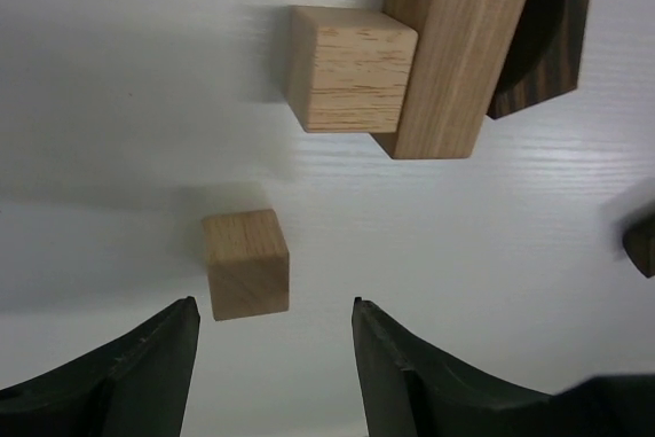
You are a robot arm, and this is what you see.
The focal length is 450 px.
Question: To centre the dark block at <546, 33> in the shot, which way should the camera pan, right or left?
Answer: Right

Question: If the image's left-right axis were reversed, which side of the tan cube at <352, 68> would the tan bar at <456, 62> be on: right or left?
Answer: Left

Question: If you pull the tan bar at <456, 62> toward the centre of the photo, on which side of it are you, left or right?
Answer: Left

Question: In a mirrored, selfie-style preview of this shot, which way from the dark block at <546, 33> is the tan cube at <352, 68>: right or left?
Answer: Right

